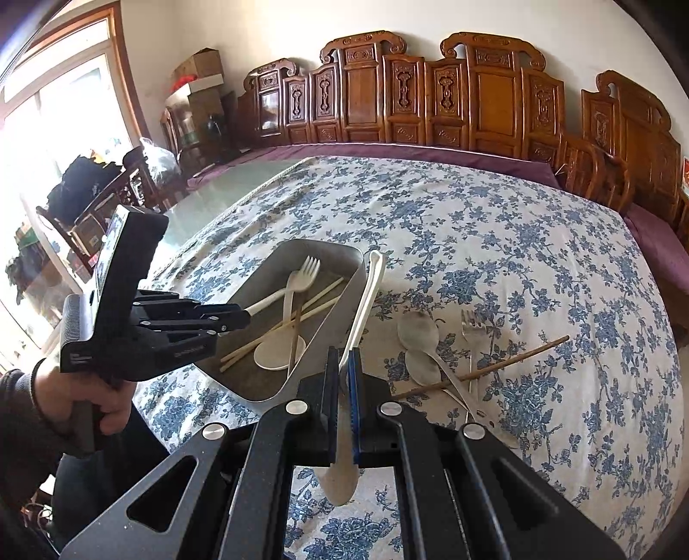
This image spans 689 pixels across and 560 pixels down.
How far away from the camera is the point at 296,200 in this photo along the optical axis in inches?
22.28

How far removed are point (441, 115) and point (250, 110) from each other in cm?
138.1

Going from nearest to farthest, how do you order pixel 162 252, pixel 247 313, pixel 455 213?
pixel 247 313 → pixel 455 213 → pixel 162 252

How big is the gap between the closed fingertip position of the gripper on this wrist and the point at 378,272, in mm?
65

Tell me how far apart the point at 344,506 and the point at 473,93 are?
1.453 m

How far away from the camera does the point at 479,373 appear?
225mm

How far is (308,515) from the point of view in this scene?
16.1cm

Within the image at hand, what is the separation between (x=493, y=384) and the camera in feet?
0.719

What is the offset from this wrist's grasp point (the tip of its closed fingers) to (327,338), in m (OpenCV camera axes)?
(-0.016, 0.009, 0.123)

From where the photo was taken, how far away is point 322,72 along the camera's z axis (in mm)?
1175

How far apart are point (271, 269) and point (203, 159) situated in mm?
1744

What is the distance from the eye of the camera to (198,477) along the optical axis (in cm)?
4.6

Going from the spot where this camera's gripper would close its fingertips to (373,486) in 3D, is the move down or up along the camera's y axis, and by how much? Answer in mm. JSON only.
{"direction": "down", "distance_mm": 126}

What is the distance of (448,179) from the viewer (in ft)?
1.786

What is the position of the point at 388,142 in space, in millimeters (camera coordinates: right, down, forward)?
(244, -791, 1246)

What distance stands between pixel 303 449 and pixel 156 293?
219mm

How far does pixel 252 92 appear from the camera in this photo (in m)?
1.463

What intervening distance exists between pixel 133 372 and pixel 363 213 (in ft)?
1.432

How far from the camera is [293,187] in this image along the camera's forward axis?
633 millimetres

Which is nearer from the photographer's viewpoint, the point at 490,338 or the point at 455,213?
the point at 490,338

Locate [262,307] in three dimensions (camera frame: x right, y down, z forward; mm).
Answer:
(-94, 19, 303)

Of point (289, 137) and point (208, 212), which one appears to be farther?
point (289, 137)

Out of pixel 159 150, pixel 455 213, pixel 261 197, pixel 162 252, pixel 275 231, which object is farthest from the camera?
pixel 159 150

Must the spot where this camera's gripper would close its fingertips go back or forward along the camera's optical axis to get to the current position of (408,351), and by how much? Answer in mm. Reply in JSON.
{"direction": "forward", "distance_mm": 136}

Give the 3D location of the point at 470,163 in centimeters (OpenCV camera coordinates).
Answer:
(52.0, -52.1, 90.6)

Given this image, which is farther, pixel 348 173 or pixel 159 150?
pixel 159 150

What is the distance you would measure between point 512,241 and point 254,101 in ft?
6.452
